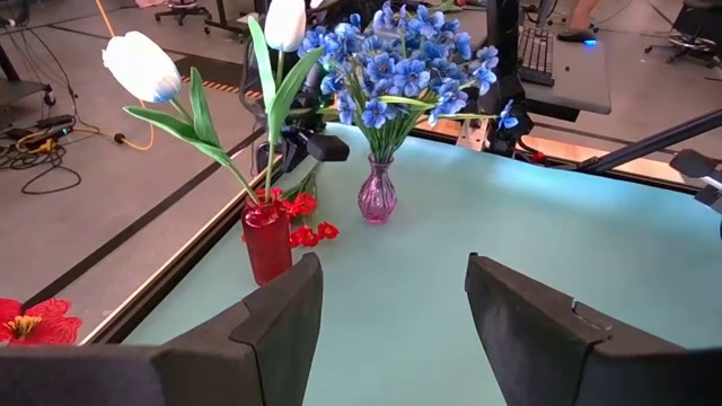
Q: If this photo were rotated a quarter turn clockwise, would the blue flower located at (412, 77) end up above or below the red vase located at (264, 218)?
A: below
Q: If the camera image is displayed rotated a half-turn, which side, left or right, would the blue flower located at (412, 77) be on relative to the red vase located at (264, 218)?
A: left
Q: Scanning the photo bottom row first and moving up, which gets encountered earlier, the red vase located at (264, 218) or the blue flower located at (412, 77)?
A: the red vase
